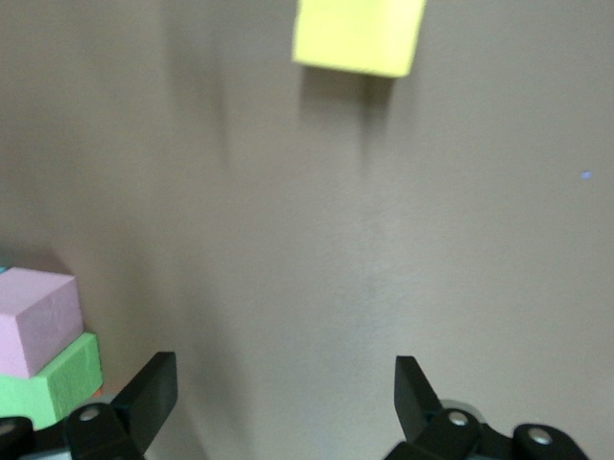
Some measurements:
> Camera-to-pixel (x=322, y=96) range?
10 inches
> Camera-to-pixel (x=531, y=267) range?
11 inches
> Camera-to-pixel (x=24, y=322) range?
11 inches
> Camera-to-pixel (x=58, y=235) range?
12 inches
